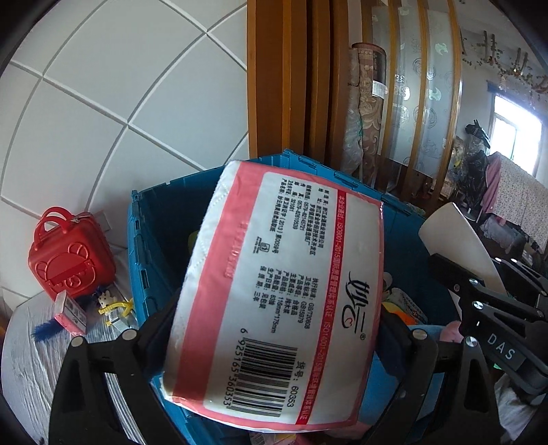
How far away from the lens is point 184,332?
70mm

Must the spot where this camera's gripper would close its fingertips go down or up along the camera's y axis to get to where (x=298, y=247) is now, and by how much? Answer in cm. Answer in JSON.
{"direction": "up", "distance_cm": 2.8}

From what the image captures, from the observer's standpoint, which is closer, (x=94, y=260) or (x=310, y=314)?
(x=310, y=314)

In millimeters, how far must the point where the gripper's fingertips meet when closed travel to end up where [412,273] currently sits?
346

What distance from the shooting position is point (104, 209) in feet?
1.805

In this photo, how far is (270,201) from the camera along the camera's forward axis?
0.309 ft

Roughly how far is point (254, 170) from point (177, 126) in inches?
24.74

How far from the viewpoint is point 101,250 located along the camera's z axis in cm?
46.5

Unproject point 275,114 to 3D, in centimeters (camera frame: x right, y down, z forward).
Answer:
(0.8, -42.5, 68.9)

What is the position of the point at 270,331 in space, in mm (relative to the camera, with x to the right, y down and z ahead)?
(-1, 38, 73)

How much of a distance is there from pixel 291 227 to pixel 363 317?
51 mm

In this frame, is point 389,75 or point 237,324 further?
point 389,75

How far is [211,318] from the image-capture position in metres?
0.073

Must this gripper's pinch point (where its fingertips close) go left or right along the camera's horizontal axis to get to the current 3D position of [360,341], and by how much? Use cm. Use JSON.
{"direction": "right", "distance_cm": 3.7}

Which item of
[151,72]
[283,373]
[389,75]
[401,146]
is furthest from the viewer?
[401,146]

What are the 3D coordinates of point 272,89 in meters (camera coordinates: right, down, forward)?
(-0.006, -0.500, 0.624)

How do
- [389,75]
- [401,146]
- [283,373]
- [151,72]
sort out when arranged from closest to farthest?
[283,373] < [151,72] < [389,75] < [401,146]

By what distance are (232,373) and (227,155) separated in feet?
2.440

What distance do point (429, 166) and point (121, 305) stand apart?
165.0 centimetres

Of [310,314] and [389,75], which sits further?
[389,75]

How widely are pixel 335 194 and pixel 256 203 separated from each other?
0.129 feet

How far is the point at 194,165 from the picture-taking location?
669mm

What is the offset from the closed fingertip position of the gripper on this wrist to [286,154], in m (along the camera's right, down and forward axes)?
(0.034, -0.233, 0.389)

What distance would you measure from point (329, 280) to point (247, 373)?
5.0 centimetres

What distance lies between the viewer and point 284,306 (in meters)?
0.078

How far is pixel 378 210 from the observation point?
0.334ft

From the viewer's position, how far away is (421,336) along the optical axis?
2.56 inches
